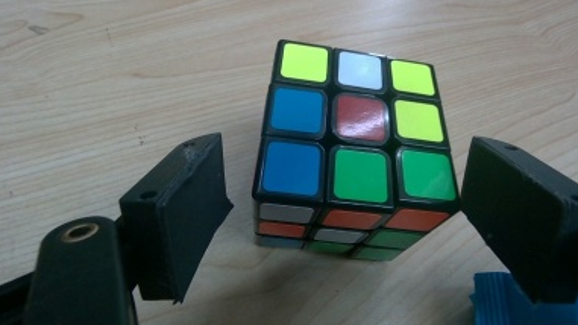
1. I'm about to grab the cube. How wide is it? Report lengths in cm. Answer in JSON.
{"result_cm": 4.8}
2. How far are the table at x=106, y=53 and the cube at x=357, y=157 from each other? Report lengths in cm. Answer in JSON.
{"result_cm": 15.5}
